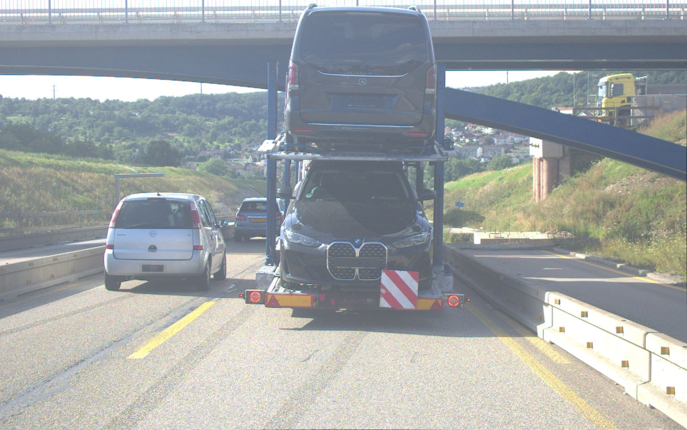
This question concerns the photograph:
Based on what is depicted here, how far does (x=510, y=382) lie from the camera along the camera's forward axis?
10231 millimetres

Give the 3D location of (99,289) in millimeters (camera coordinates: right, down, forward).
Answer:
(-3947, 1274, 20018)

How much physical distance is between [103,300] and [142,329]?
166 inches

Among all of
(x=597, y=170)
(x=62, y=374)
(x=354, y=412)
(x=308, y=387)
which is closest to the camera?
(x=354, y=412)

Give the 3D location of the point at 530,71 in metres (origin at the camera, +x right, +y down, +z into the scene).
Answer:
(7.49, -5.48, 48.65)

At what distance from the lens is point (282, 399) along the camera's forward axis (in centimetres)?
931

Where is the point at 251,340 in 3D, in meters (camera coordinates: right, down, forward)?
(-0.96, 1.39, 13.22)

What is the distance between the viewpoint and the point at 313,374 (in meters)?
10.6

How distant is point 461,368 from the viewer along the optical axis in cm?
1100

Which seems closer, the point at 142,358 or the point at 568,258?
the point at 142,358

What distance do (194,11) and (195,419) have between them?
114ft

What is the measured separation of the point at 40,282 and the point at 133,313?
369cm

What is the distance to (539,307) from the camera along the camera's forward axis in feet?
48.1

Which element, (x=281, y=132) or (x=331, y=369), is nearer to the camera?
(x=331, y=369)

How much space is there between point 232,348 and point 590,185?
52088 millimetres

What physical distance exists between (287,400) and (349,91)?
5.94m

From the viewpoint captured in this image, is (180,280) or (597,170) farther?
(597,170)

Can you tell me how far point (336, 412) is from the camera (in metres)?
8.69

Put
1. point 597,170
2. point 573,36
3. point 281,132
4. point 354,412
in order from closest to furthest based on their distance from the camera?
point 354,412
point 281,132
point 573,36
point 597,170

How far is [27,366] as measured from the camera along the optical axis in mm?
10902

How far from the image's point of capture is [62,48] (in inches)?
1656

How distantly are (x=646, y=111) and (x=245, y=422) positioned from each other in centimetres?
6702

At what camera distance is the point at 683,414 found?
8.13 meters
